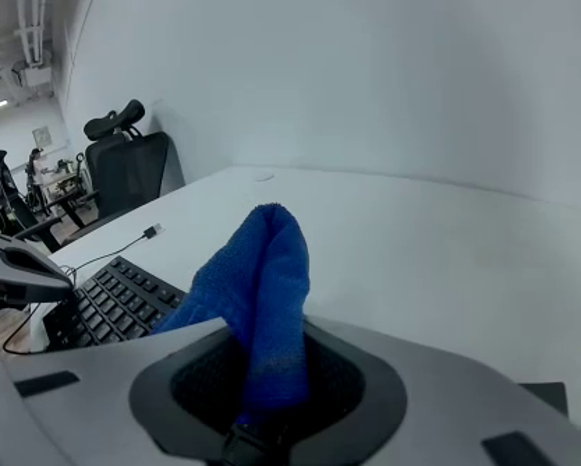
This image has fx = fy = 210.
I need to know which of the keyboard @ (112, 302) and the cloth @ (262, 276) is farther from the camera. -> The keyboard
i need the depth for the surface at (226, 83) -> 20.0in
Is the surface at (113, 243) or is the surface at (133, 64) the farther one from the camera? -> The surface at (133, 64)
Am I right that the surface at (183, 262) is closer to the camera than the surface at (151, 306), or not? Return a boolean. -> False
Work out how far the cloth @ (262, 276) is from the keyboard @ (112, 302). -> 7.1in
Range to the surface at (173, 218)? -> 14.5in
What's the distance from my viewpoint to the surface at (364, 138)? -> 16.0in
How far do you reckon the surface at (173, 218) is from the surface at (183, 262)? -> 6.4in
